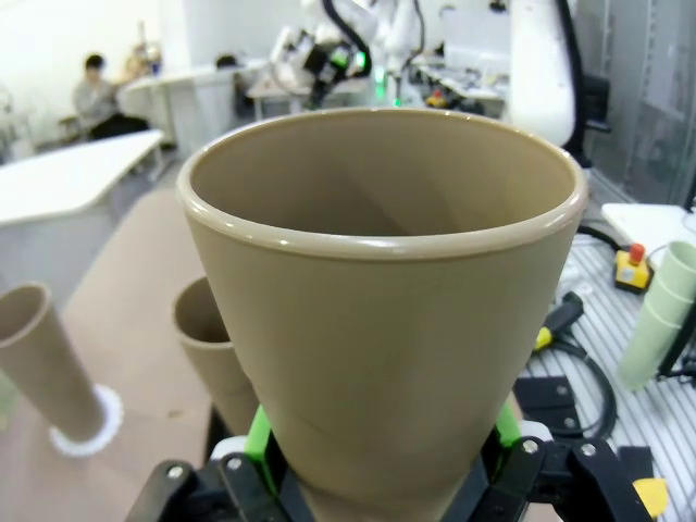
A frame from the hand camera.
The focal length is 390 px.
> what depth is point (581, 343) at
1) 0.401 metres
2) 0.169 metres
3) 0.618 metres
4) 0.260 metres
3
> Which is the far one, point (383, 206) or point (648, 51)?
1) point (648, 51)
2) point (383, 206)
1
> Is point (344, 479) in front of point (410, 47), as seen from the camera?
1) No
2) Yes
2
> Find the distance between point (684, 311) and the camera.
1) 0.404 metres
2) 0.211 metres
1
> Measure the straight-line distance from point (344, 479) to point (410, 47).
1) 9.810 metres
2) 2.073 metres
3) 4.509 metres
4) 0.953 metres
2
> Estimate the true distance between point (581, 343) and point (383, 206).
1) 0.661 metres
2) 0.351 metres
1
